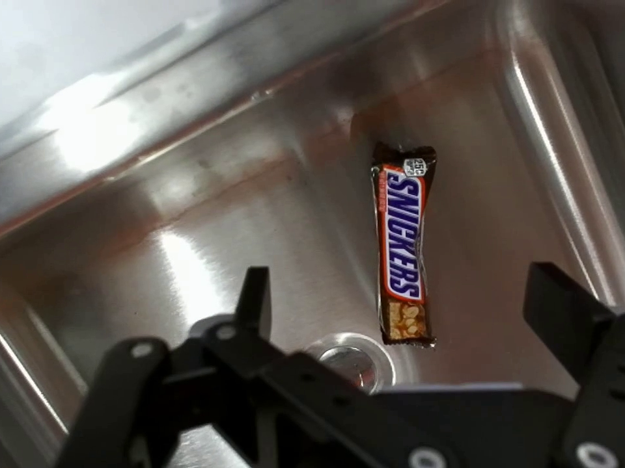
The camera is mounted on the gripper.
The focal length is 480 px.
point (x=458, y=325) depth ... 311 millimeters.
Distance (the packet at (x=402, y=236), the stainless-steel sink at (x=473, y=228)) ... 48 millimeters.
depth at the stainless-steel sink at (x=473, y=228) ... 294 millimeters.
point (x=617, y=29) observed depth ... 212 millimeters.
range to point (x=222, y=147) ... 289 millimeters.
